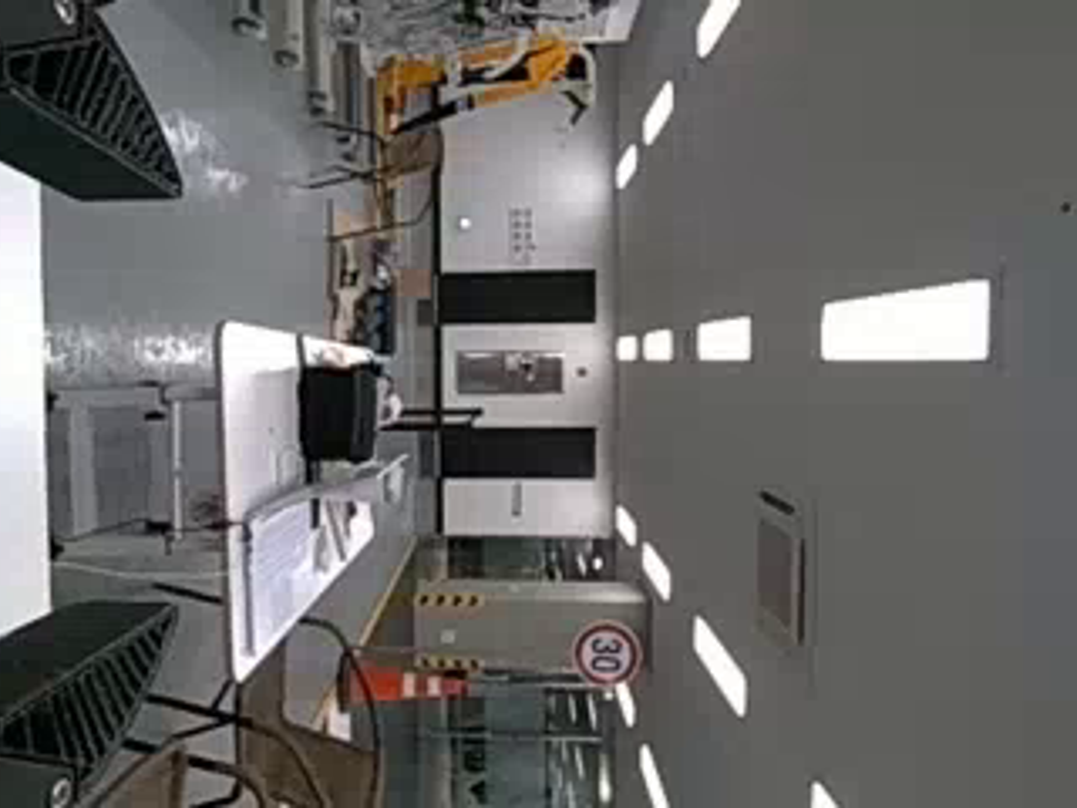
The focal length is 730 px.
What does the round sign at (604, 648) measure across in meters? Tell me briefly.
Maybe 0.45 m.
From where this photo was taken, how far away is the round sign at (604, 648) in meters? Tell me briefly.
Approximately 5.10 m.
